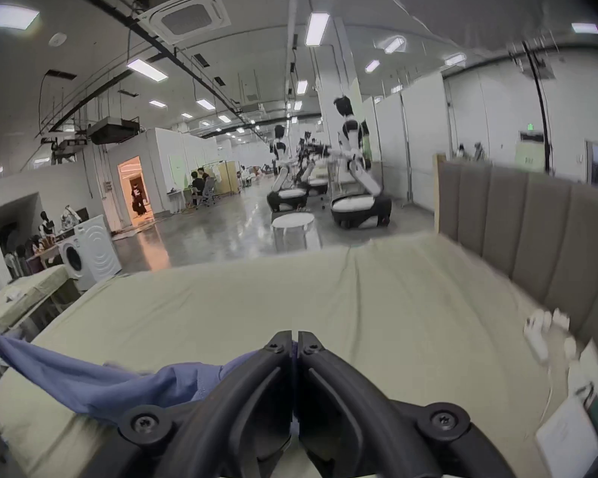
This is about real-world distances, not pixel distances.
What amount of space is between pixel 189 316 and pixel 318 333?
0.403 meters

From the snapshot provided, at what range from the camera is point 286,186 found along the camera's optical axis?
13.502 feet

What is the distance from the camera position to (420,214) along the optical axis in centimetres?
264.4

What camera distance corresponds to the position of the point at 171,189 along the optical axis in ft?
21.281

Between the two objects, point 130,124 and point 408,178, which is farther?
point 130,124

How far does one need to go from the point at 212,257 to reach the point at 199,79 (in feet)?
17.040

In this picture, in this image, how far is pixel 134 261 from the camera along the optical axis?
271.1 cm

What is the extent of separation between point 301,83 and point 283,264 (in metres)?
7.283

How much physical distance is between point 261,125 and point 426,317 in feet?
27.368

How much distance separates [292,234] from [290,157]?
2.564 meters

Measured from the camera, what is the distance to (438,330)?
1.287 feet

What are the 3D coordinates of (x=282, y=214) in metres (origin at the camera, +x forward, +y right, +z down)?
(3.764, -0.298, -0.440)

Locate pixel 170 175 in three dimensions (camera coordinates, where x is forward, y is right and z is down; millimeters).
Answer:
(6359, -4454, -2255)

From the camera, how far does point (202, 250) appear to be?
2.701 meters

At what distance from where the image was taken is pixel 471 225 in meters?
0.645

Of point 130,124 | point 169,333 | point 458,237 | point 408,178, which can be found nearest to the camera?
point 169,333

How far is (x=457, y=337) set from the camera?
355 millimetres

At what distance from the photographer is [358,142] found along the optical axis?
82.02 inches

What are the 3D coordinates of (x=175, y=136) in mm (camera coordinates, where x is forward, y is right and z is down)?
(6637, -4621, -3928)

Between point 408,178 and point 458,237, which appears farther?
point 408,178

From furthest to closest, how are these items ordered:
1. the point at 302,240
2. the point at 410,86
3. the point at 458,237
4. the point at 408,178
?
the point at 408,178 > the point at 410,86 > the point at 302,240 > the point at 458,237

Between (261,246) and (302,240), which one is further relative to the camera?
(261,246)

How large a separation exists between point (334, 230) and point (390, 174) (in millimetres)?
1897
